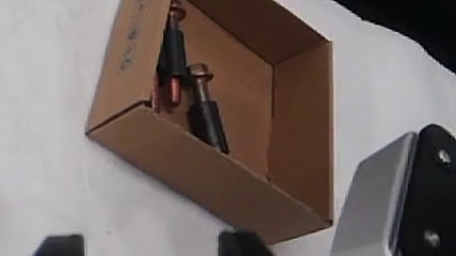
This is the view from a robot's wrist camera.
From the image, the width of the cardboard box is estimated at 6.2 inches.
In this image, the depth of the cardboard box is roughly 15.6 inches.
